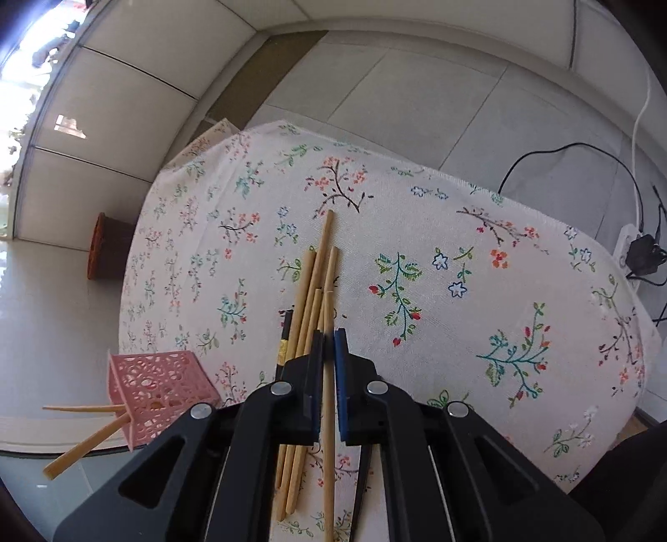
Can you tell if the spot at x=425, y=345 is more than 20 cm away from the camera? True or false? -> false
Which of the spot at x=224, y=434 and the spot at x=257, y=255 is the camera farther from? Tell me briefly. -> The spot at x=257, y=255.
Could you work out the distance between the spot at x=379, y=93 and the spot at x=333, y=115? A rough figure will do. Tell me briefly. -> Somewhere around 12 cm.
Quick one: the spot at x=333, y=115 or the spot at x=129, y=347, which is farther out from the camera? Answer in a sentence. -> The spot at x=333, y=115 is farther.
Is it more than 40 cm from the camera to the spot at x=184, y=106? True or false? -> true
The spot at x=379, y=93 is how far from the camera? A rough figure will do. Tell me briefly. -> Close to 46 cm.
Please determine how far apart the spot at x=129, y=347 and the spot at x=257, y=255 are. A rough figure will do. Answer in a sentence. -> I'd say 40 cm.
